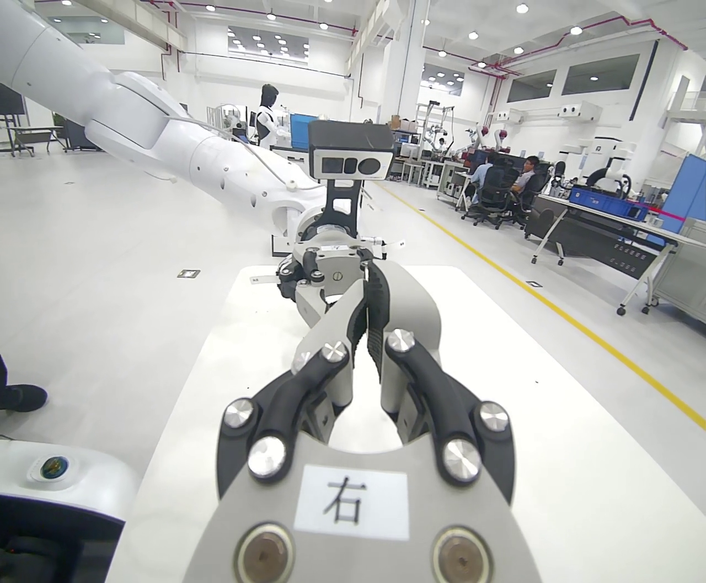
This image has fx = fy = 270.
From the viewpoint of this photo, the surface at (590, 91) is 490 centimeters away.
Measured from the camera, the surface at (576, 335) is 179 centimeters away.
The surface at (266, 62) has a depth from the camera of 598 centimeters.
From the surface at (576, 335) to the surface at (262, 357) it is 223 centimeters.
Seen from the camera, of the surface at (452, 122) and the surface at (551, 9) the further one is the surface at (452, 122).
